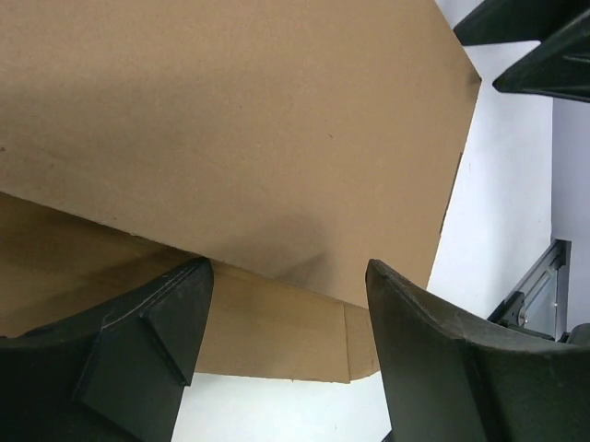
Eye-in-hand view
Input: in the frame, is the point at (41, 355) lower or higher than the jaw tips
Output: In the frame, the point at (41, 355) appears lower than the jaw tips.
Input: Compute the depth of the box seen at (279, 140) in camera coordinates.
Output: It's roughly 14.6 centimeters from the lens.
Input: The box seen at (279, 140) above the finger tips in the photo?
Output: Yes.
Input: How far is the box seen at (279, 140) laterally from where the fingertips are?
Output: About 0.4 centimeters to the left, I think.
